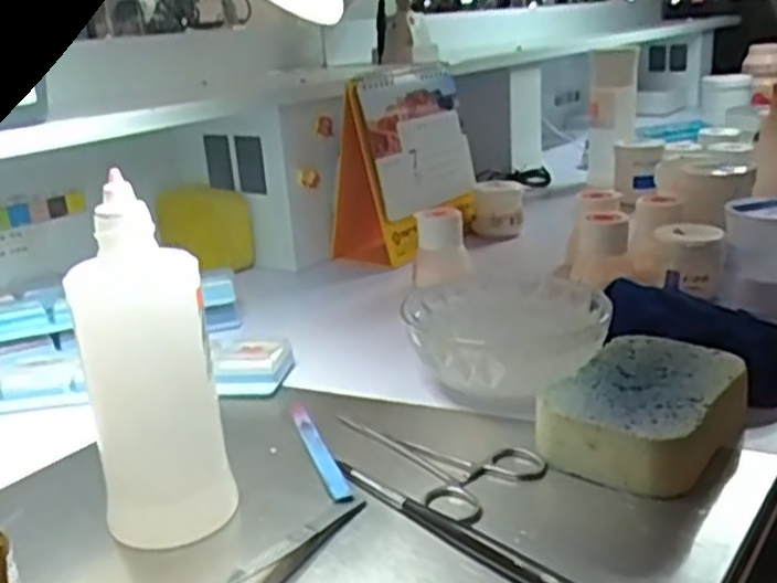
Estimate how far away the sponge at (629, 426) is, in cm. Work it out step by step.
Opposite edges: (535, 416), (746, 416)
Real size ≈ 10.9 cm
Apparent size = 746 − 535 = 211 px
Focal length ≈ 810 px
Distance from the camera = focal length × real size ÷ apparent size = 810 × 10.9 ÷ 211 = 41.8 cm
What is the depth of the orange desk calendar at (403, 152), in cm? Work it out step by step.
Opposite edges: (403, 66), (403, 265)
Real size ≈ 19.1 cm
Apparent size = 265 − 66 = 199 px
Distance from the camera = focal length × real size ÷ apparent size = 810 × 19.1 ÷ 199 = 77.7 cm
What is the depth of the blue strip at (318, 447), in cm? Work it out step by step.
Opposite edges: (295, 404), (346, 501)
Real size ≈ 5.8 cm
Apparent size = √((346 − 295)² + (501 − 404)²) = 110 px
Distance from the camera = focal length × real size ÷ apparent size = 810 × 5.8 ÷ 110 = 42.7 cm
